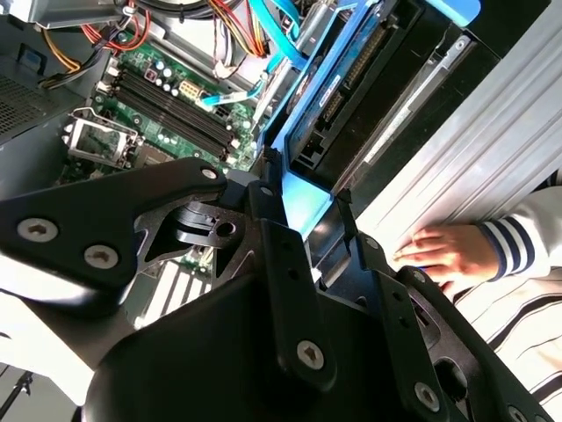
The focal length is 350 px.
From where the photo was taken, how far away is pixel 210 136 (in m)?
0.398

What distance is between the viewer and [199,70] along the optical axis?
0.373 m

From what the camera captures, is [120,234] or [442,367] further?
[442,367]

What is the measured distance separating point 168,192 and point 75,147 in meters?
0.364

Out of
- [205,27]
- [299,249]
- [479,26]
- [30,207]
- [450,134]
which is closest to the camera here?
[30,207]

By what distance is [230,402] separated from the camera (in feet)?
0.188

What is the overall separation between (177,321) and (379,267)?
0.230 ft

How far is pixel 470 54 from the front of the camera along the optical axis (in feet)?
0.682

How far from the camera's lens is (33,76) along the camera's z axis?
36.8 cm

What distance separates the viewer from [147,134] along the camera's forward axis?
0.402 metres

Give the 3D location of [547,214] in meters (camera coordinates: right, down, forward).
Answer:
(0.361, 0.008, 0.463)

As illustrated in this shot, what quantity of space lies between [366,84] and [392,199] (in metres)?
0.343

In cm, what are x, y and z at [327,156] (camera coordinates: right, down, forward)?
(2.1, -2.3, 15.2)

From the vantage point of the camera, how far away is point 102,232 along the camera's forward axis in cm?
7.1

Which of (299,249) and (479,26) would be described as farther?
(479,26)

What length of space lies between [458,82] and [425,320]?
17.1cm

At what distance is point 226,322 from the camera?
70mm

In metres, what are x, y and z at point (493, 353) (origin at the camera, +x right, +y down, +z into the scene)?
(0.059, 0.040, 0.095)

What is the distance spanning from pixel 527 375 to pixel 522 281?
5.95 inches

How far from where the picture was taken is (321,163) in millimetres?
154

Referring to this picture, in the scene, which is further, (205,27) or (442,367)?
(205,27)

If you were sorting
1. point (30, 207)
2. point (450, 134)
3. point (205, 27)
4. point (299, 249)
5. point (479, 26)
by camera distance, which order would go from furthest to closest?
1. point (450, 134)
2. point (205, 27)
3. point (479, 26)
4. point (299, 249)
5. point (30, 207)

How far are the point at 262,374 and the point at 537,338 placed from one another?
0.645 meters
